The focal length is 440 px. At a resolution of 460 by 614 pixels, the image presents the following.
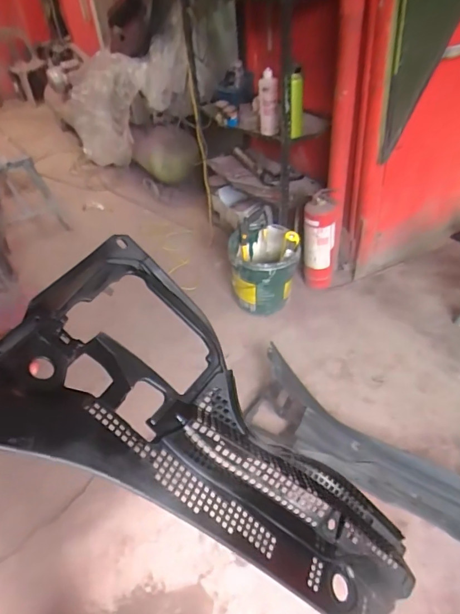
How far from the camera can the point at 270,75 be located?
176.4cm

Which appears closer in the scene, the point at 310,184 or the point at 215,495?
the point at 215,495

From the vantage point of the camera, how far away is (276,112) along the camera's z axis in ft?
5.730

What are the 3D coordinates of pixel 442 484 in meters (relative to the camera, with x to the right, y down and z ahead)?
(0.599, 0.500, 1.238)

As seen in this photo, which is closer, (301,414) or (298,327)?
(301,414)

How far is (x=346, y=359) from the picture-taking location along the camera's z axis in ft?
5.636

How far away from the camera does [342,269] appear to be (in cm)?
202.8

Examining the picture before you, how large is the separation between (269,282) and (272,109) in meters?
0.701

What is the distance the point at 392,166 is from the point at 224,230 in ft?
3.091

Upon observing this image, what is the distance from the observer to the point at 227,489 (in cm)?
48.0

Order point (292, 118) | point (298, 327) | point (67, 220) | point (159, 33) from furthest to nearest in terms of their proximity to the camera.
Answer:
point (67, 220), point (159, 33), point (298, 327), point (292, 118)

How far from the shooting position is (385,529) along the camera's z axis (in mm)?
544

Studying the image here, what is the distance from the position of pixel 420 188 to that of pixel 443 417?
1.035m

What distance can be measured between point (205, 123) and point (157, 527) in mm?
1673

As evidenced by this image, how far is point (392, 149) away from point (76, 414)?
5.757 feet

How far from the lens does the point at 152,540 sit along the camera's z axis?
123.4 centimetres

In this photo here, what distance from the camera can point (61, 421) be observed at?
43.5 cm

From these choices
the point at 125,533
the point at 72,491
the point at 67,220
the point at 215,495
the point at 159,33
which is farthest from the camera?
the point at 67,220

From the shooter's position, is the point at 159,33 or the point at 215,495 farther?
the point at 159,33

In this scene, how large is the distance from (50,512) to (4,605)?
9.84 inches

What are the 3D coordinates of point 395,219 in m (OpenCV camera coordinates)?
(0.750, -0.394, 1.988)

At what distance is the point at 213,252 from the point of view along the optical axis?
89.72 inches

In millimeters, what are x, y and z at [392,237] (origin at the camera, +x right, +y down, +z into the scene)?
(758, -327, 2053)
